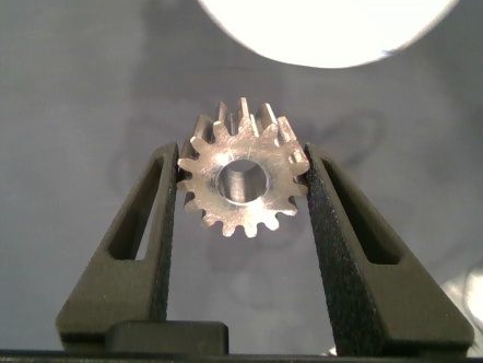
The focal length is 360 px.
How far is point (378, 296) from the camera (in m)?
0.069
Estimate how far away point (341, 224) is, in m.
0.086
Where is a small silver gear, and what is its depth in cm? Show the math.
Pixel: (243, 173)
Endpoints: (186, 197), (296, 141)
Apparent span = sqrt((296 - 186)^2 + (197 - 141)^2) = 123 px
Real span ≈ 4.0 cm
Depth = focal length * real span / apparent span = 360 * 4.0 / 123 = 11.7 cm
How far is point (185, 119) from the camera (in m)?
0.203
